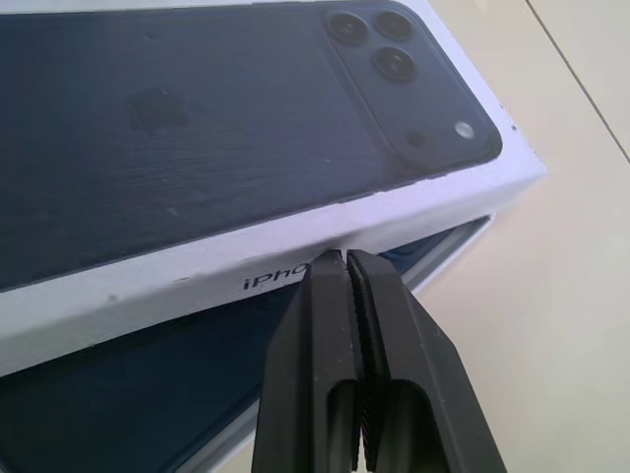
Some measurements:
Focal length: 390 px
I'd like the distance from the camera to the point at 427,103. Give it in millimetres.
Maybe 124mm.

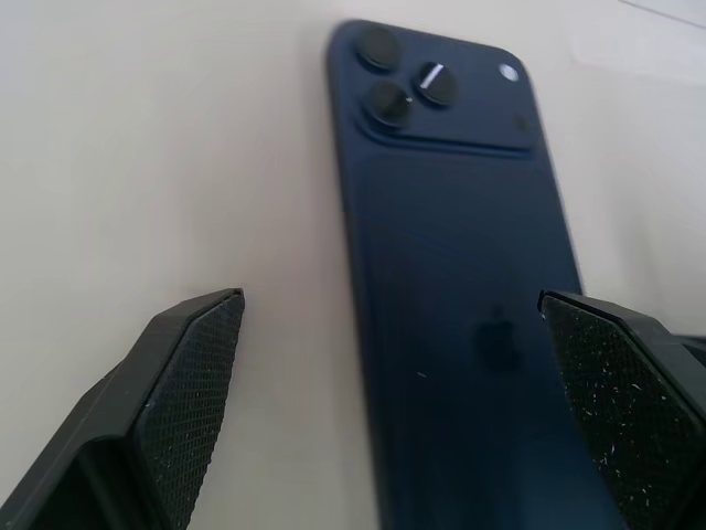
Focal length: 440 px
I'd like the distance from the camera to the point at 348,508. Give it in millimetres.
Maybe 93mm.

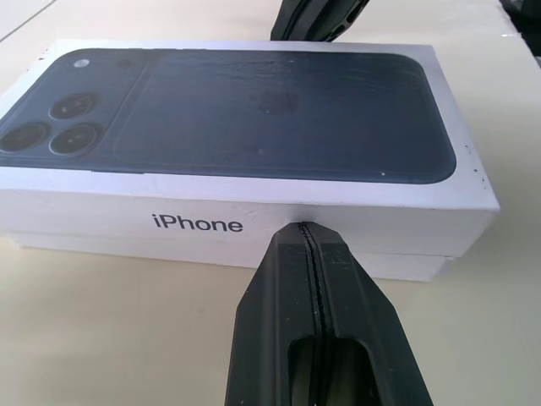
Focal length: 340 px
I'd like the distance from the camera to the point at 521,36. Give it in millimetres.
Maybe 271mm.

